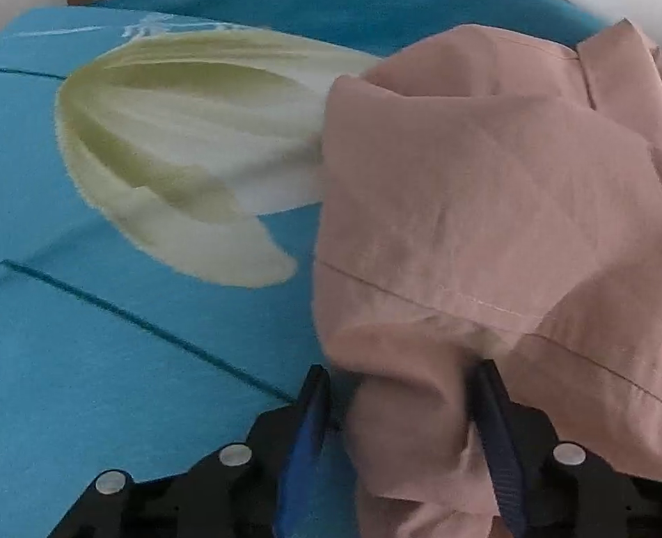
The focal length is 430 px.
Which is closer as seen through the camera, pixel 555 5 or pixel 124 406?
pixel 124 406

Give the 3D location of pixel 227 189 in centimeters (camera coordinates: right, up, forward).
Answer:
(-4.0, 2.9, 15.6)

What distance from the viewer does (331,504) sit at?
0.380ft

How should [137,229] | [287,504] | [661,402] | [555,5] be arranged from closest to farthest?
1. [287,504]
2. [661,402]
3. [137,229]
4. [555,5]

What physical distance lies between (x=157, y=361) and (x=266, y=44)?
0.514 ft

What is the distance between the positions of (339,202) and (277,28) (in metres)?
0.177

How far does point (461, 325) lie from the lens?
10.6 cm

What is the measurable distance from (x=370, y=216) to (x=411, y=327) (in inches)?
1.29

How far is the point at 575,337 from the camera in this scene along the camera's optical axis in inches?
4.32

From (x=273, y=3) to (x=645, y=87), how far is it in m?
0.228

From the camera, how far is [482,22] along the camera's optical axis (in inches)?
8.98

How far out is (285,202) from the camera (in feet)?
0.516

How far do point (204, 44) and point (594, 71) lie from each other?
0.211 m

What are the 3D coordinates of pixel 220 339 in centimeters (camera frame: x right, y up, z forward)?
(-3.6, -2.2, 13.2)

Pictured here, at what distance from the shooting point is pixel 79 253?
13.5cm

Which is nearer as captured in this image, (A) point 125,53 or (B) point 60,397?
(B) point 60,397

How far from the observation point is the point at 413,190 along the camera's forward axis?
0.113 metres

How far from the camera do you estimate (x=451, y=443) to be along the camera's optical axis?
0.322 ft

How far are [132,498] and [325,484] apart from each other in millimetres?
65

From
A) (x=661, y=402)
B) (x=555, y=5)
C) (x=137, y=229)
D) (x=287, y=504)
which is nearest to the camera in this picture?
(x=287, y=504)

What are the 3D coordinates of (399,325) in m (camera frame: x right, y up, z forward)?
(0.017, -0.014, 0.106)

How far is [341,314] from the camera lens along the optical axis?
11.1cm
